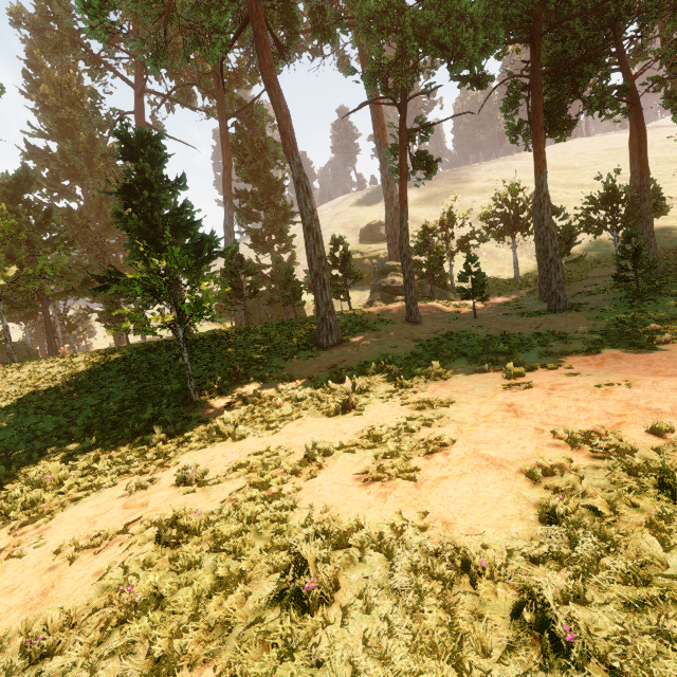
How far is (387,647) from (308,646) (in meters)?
0.65

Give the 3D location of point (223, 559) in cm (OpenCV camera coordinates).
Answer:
(-135, 259, 398)

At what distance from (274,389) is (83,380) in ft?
36.0

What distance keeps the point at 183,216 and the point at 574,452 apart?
1944cm

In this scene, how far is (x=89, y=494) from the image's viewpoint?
23.0 feet

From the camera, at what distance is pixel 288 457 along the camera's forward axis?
267 inches

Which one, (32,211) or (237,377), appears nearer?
(237,377)

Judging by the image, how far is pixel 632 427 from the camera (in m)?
5.10

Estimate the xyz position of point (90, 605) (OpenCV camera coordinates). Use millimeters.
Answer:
(-2711, 2919, 3699)

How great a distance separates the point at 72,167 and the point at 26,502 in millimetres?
47289

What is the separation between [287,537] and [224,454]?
448 cm

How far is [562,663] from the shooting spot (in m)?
2.19

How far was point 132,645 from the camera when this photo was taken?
3.04m

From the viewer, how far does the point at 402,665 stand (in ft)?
7.95

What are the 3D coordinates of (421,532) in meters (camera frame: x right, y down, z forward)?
(0.91, 2.13, 3.71)

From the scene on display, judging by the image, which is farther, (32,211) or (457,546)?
(32,211)

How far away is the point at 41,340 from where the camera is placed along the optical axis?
155 feet

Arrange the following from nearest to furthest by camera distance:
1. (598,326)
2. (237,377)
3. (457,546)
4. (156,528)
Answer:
1. (457,546)
2. (156,528)
3. (237,377)
4. (598,326)

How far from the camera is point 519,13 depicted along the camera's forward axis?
55.6 ft

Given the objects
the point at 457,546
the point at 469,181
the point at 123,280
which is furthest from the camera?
the point at 469,181

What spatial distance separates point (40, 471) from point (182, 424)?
134 inches

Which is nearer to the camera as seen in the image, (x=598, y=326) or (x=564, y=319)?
(x=598, y=326)

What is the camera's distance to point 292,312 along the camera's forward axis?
34750mm
